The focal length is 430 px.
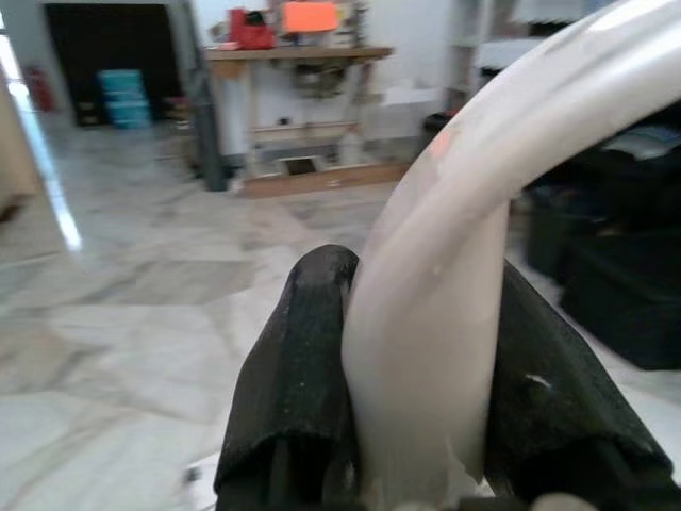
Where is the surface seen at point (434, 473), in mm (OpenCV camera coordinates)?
(14, 32, 61)

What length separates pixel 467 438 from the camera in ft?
0.20

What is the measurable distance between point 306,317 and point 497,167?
0.111 feet

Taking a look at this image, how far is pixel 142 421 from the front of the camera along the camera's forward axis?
996mm

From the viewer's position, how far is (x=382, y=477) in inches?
2.45

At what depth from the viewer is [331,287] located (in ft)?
0.23

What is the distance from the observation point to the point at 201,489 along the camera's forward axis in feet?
2.78

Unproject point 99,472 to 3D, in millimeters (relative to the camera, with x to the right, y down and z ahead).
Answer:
(-505, 468, 899)

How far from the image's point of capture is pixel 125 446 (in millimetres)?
942

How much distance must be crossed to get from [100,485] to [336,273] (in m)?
1.06

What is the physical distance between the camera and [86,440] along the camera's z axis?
958 millimetres

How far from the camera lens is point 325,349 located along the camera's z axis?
6.0 centimetres

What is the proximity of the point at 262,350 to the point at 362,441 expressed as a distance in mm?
19

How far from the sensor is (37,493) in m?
0.87

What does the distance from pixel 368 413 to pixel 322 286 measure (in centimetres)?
2.1

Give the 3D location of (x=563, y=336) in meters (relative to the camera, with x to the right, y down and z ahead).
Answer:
(0.033, 0.013, 0.062)
